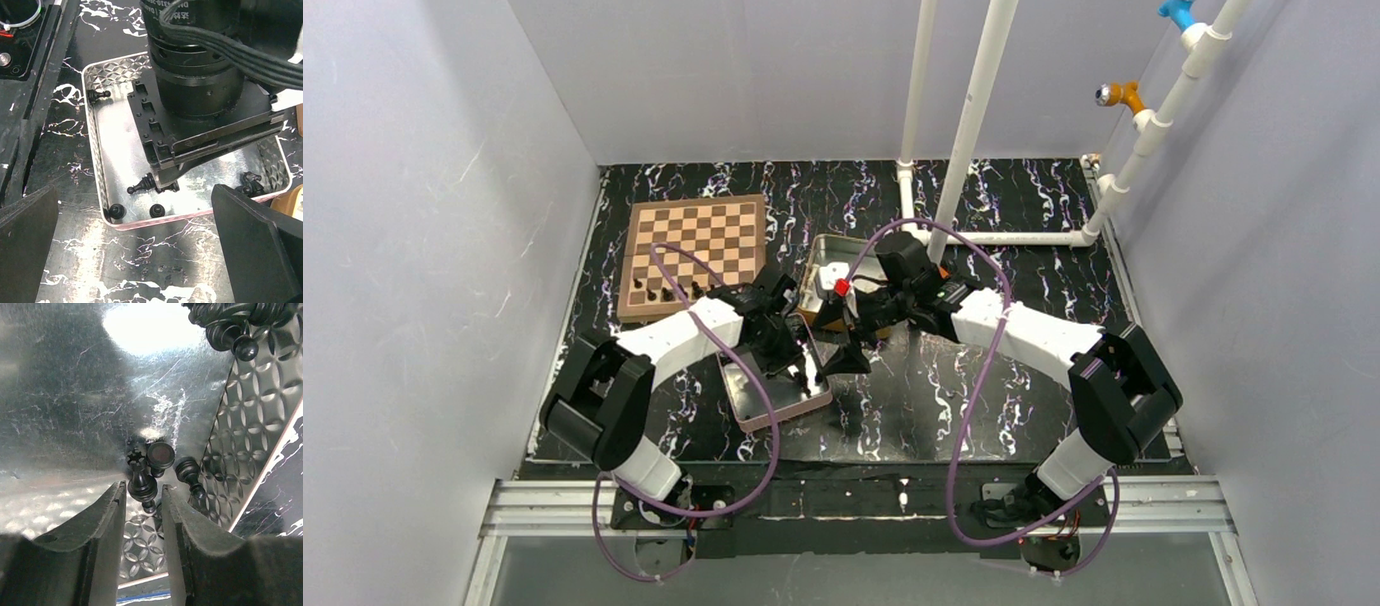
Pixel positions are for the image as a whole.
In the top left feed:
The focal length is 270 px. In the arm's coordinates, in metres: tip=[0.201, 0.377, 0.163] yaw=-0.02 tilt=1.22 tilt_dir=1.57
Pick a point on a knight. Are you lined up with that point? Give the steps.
Knight: pixel (250, 183)
Spot straight below the gripper: (143, 219)
Offset right in the picture ≈ 0.107 m
Offset up in the picture ≈ 0.031 m
Picture right, in the arm's axes = (cos(yaw), sin(yaw)) = (cos(-0.02), sin(-0.02)) = (1.000, -0.020)
Picture up, in the arm's axes = (-sin(yaw), cos(yaw)) = (0.020, 1.000)
Move = offset right × picture right + offset up × picture up = 0.107 × (1.000, -0.020) + 0.031 × (0.020, 1.000) = (0.108, 0.029) m
New position = tip + move = (0.201, 0.377) + (0.108, 0.029) = (0.309, 0.406) m
Distance to move = √(0.108² + 0.029²) = 0.112 m
Lined up (within 0.02 m)? 0.112 ≥ 0.02, so no
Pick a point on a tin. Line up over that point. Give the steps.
Tin: pixel (92, 145)
Spot straight below the gripper: (143, 219)
Offset right in the picture ≈ -0.046 m
Offset up in the picture ≈ 0.066 m
Picture right, in the arm's axes = (cos(yaw), sin(yaw)) = (cos(-0.02), sin(-0.02)) = (1.000, -0.020)
Picture up, in the arm's axes = (-sin(yaw), cos(yaw)) = (0.020, 1.000)
Move = offset right × picture right + offset up × picture up = -0.046 × (1.000, -0.020) + 0.066 × (0.020, 1.000) = (-0.045, 0.067) m
New position = tip + move = (0.201, 0.377) + (-0.045, 0.067) = (0.156, 0.444) m
Distance to move = √((-0.045)² + 0.067²) = 0.081 m
Lined up already (within 0.02 m)? 0.081 ≥ 0.02, so no
